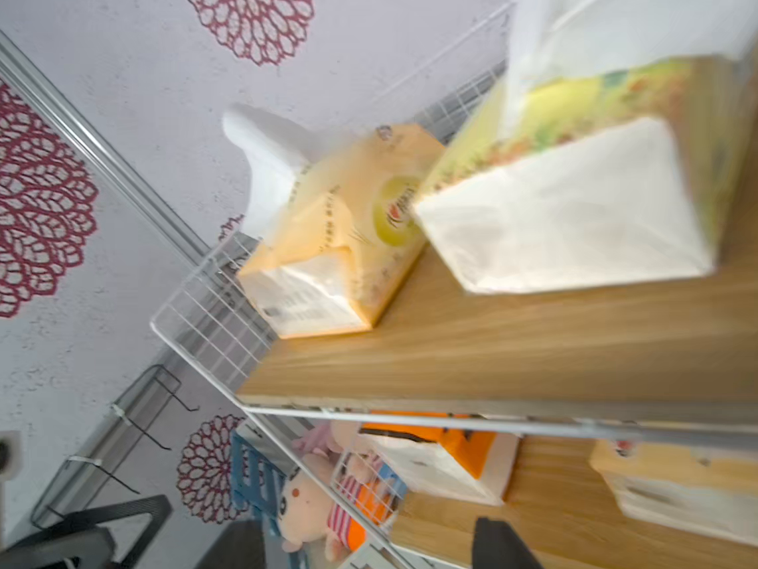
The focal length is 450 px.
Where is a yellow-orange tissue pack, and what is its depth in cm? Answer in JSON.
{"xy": [320, 276], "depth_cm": 23.0}
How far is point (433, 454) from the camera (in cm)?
29.8
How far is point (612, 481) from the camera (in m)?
0.242
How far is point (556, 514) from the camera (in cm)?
28.6
